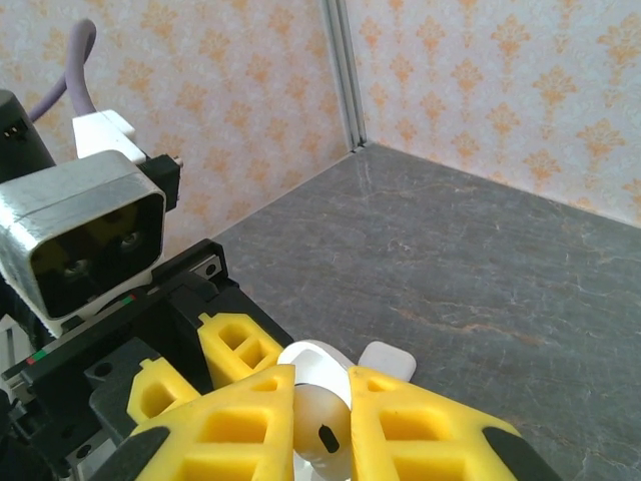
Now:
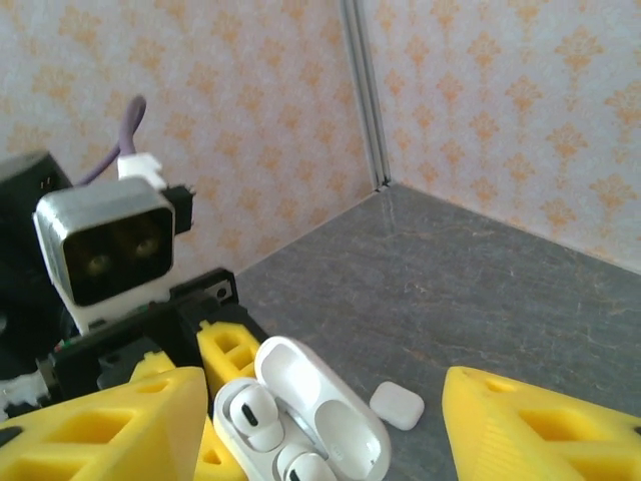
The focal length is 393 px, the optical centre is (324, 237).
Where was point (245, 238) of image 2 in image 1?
[215, 203]
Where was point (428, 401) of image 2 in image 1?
[419, 359]
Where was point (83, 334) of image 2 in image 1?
moved
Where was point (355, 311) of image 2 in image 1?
[336, 272]
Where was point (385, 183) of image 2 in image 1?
[360, 144]
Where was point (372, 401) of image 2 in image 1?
[360, 362]
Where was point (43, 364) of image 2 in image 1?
moved
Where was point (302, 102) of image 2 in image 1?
[272, 53]
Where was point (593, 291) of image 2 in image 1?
[580, 241]
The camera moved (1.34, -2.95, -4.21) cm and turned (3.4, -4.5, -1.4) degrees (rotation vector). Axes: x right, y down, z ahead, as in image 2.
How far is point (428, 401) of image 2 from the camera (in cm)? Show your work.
Same point in image 1: (419, 359)
Lens distortion: small
Corrected for the turn = (419, 359) rotated by (-3.4, 4.5, 1.4) degrees = (451, 391)
Shift in x = 451 - 428 = 23 px
Pixels from centre = 451 - 324 = 127 px
Depth = (focal length × move right - pixels from centre × move ahead) / shift = (393 × 1.34 - 127 × (-4.21)) / 23 = (526.62 - (-534.67)) / 23 = 1061.29 / 23 = 46.1 cm
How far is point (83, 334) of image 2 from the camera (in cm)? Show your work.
Same point in image 1: it moved, so can't triangulate
Depth by eye ≈ 17.6 cm
